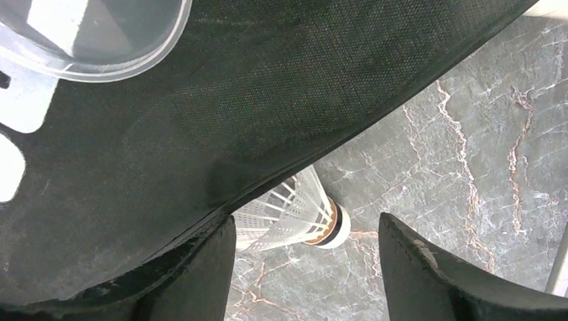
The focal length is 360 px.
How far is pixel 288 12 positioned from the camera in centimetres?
10.1

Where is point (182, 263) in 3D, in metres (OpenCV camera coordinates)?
(-0.025, 0.026, 0.092)

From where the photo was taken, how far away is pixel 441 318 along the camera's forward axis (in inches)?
2.91

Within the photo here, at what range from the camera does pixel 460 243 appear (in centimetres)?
23.1

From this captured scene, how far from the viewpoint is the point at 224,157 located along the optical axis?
129mm

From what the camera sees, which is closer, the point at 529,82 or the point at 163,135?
the point at 163,135

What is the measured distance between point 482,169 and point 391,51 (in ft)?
0.426

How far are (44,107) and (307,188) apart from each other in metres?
0.103

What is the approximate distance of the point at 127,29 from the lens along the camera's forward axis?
4.13 inches

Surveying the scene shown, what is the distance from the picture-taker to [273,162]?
0.409 ft

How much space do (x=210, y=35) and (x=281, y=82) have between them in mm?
24

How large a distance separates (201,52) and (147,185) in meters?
0.062

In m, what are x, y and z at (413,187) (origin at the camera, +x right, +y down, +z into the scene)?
(0.074, 0.015, 0.201)

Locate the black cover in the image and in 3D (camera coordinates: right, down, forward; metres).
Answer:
[268, 80], at (-0.005, -0.024, 0.112)

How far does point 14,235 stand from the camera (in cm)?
17.3

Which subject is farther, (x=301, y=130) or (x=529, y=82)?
(x=529, y=82)

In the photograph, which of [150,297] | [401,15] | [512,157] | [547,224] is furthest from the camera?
[547,224]

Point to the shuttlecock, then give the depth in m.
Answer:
(298, 219), 0.165 m

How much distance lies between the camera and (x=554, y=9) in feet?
0.316
